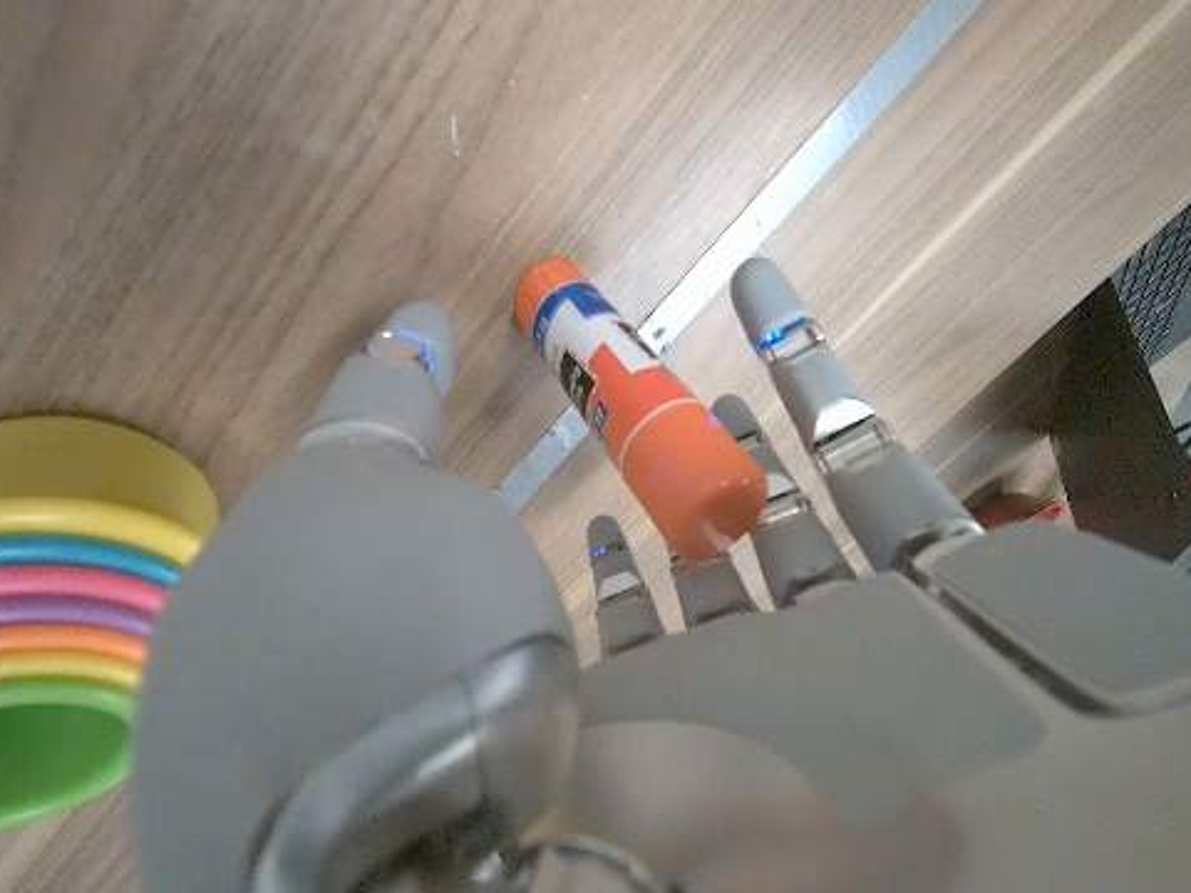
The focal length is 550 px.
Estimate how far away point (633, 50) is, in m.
0.155
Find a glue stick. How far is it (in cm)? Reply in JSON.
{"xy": [695, 482], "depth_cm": 11.4}
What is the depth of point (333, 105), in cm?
13.3
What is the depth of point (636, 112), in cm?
16.6
